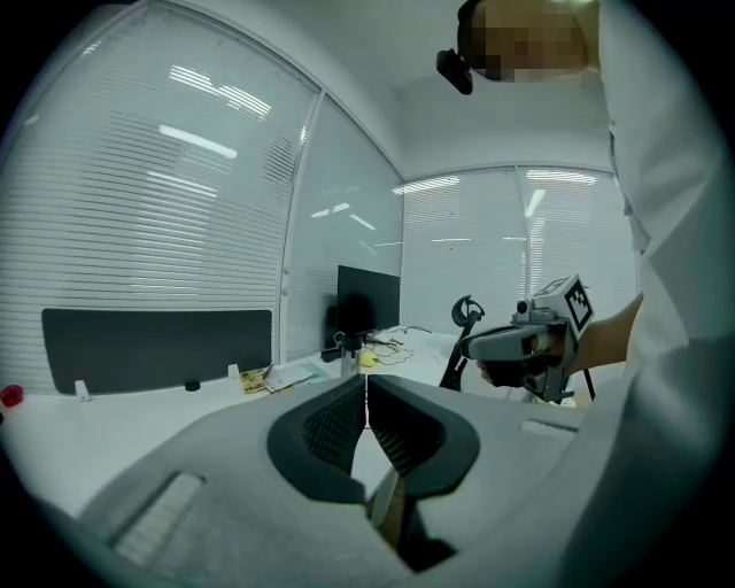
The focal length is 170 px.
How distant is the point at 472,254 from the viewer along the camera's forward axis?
144.1cm

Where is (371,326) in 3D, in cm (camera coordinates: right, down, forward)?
(2.4, 21.4, 101.7)

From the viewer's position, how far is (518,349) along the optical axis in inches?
5.76

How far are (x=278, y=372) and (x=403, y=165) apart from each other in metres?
2.345

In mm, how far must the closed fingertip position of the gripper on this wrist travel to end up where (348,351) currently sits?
455

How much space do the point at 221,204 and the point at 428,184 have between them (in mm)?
1930

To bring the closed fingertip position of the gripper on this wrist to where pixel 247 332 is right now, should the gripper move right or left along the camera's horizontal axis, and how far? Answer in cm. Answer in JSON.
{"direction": "left", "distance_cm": 45.0}

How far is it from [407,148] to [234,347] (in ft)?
8.446

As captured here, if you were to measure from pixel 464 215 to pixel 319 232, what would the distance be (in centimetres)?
141.3

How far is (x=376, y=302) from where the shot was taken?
1.054 metres

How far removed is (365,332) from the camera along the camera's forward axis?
97.3 centimetres

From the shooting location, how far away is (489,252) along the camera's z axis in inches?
53.38

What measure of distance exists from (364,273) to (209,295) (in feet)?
2.400

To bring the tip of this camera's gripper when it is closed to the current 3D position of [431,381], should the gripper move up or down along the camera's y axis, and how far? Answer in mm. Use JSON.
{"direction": "down", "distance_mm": 321}

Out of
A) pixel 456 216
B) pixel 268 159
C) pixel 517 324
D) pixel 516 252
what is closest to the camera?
pixel 517 324

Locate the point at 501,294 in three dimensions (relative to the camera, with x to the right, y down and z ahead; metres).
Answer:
(1.166, 0.032, 1.289)

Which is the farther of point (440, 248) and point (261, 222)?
point (440, 248)

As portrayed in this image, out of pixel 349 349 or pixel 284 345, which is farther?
pixel 284 345

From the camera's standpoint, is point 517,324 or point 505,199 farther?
point 505,199

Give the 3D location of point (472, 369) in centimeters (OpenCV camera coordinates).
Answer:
(96.9, 72.4, 137.3)

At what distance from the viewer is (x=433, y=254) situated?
1.646 m

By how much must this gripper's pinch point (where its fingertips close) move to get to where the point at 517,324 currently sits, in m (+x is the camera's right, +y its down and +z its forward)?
(0.211, -0.004, 0.094)

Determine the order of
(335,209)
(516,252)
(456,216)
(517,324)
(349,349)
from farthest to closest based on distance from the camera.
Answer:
(456,216)
(516,252)
(335,209)
(349,349)
(517,324)

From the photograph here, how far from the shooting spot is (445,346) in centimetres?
113.3

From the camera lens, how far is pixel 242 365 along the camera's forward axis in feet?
1.755

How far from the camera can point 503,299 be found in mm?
1276

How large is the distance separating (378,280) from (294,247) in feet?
1.753
